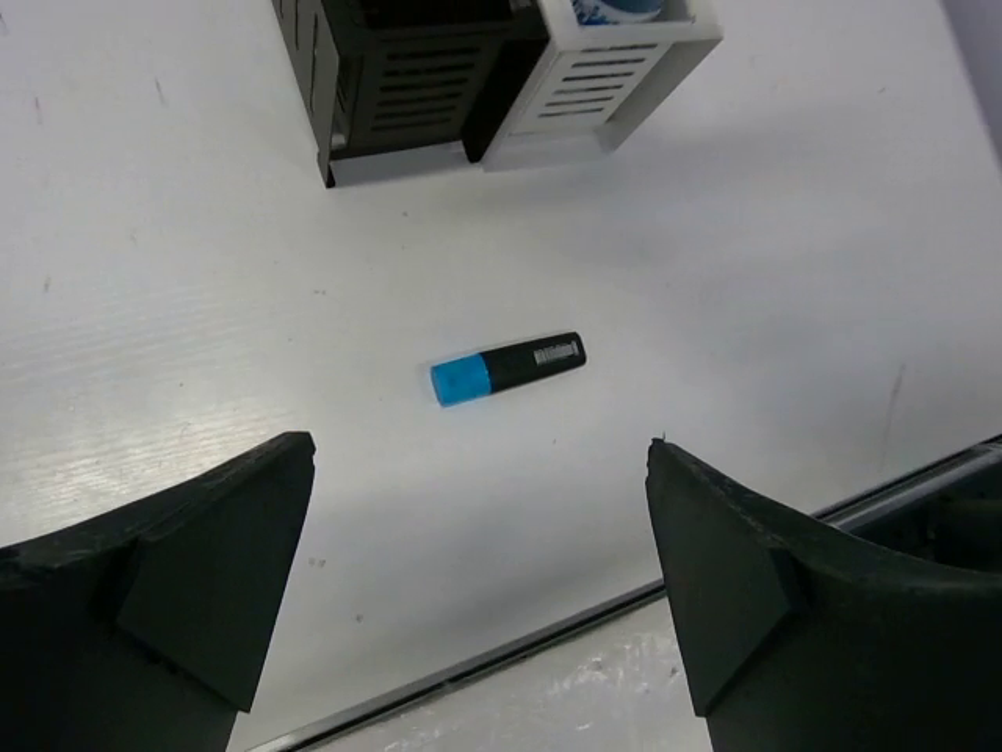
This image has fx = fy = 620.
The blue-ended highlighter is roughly 25 mm across.
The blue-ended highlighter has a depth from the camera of 381 mm.
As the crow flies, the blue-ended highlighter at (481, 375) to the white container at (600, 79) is 191 mm.
